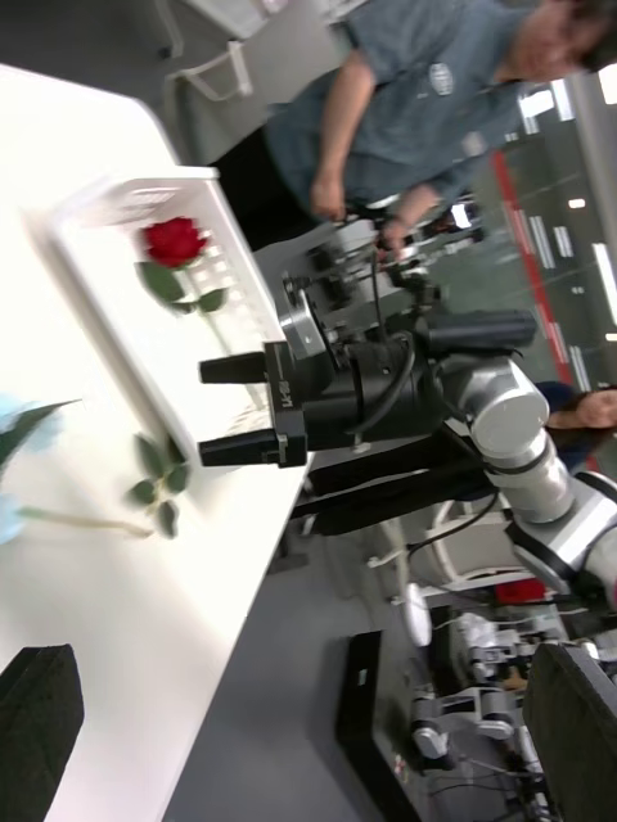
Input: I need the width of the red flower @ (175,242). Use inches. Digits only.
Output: 3.2
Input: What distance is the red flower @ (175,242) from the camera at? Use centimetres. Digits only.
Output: 69.2
